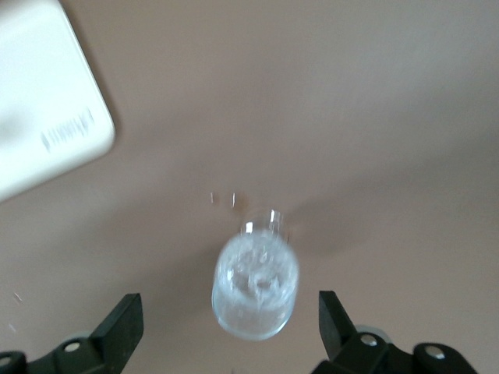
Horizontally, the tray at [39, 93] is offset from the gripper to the left.
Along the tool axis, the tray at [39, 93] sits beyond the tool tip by 281 mm.
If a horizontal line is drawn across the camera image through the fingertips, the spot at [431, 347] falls below it.
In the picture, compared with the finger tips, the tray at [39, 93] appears higher.
